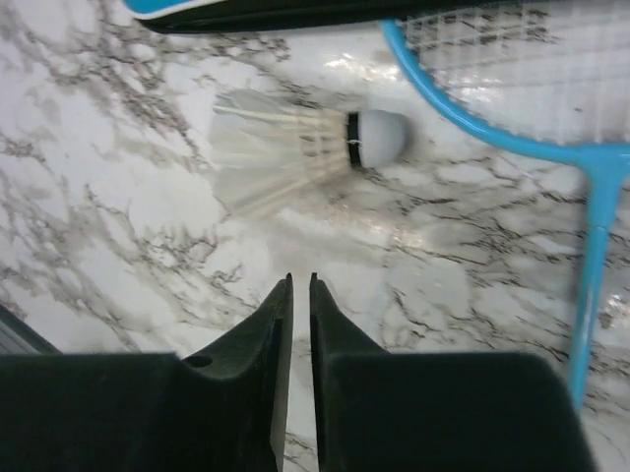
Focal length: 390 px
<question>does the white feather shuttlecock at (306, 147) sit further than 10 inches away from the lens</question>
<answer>no</answer>
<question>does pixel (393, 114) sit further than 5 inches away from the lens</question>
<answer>yes</answer>
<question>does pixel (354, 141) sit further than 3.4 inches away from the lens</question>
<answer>yes</answer>
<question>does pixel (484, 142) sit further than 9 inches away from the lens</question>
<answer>no</answer>
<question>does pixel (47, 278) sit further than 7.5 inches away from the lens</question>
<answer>yes</answer>
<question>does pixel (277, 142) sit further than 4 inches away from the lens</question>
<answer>yes</answer>
